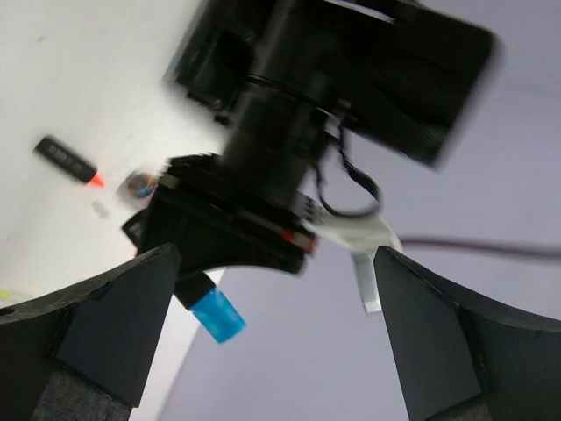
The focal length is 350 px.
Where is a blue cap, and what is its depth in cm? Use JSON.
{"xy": [215, 311], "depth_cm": 23.7}
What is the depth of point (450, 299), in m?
0.09
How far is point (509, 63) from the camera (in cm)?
72.6
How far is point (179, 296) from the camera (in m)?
0.24
